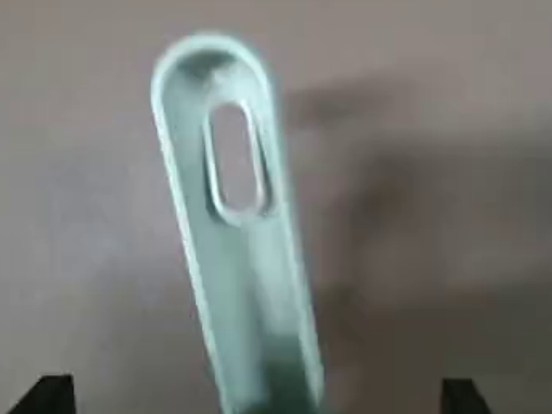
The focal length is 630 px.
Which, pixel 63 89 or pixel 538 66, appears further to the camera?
pixel 63 89

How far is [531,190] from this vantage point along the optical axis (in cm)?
23.8

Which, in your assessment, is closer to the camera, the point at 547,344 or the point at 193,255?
the point at 193,255

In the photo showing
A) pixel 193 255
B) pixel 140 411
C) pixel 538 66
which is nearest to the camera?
pixel 193 255

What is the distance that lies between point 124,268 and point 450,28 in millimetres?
163

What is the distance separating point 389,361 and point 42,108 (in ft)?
0.58

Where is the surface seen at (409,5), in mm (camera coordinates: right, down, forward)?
(53, -80, 242)

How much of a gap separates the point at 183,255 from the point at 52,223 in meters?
0.06

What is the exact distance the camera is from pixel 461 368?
24.3cm

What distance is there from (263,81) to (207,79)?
14mm

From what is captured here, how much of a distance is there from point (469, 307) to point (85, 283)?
0.15m

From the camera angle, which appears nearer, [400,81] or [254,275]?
[254,275]

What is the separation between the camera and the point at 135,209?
25.7 centimetres

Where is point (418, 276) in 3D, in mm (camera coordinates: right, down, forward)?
(56, 27, 244)

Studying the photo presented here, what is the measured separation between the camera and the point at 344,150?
24.6cm

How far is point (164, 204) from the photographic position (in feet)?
0.84

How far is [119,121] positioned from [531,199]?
0.17 metres

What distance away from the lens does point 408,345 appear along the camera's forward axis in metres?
0.24

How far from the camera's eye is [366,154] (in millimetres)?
245

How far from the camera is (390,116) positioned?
244 mm

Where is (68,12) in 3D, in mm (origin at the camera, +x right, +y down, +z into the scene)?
(-87, -82, 259)

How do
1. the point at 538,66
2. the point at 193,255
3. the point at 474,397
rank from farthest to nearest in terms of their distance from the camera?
the point at 538,66
the point at 193,255
the point at 474,397

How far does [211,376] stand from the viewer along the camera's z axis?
0.25 m
